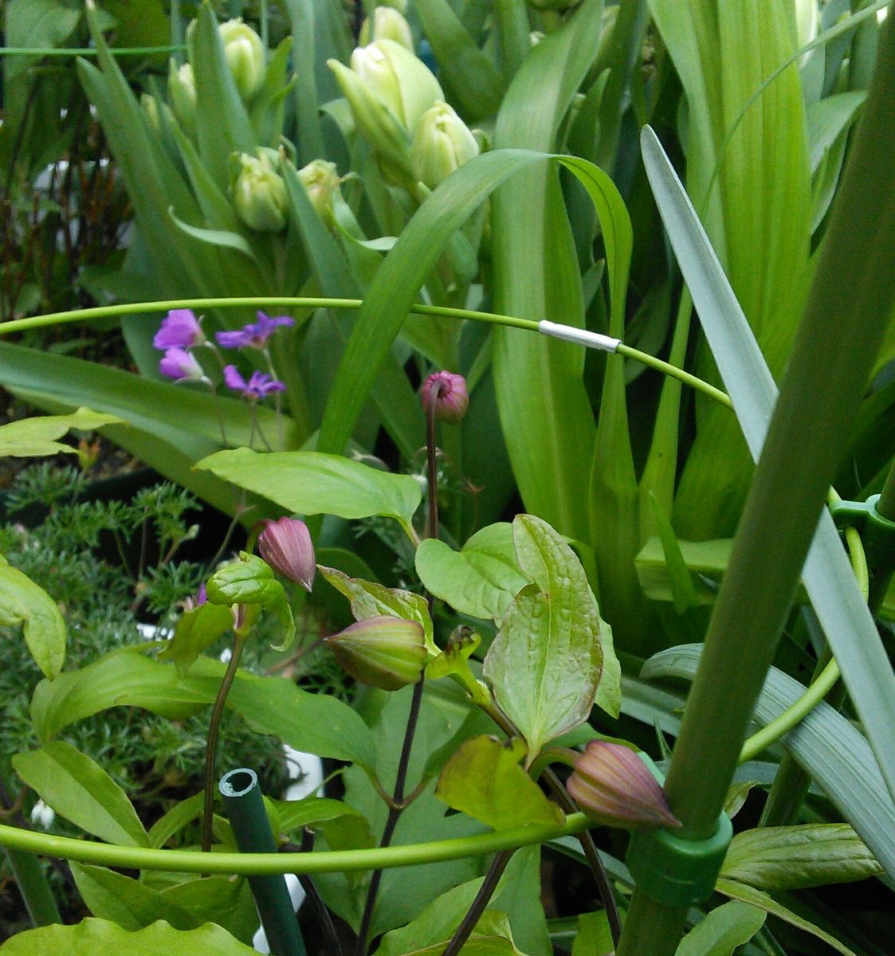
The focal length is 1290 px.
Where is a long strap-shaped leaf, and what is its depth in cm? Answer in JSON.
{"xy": [424, 258], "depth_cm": 58.8}
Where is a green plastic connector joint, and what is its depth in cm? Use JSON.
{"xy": [678, 863], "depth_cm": 31.4}
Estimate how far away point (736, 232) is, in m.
0.70
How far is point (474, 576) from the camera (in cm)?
45.5
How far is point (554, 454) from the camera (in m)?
0.75
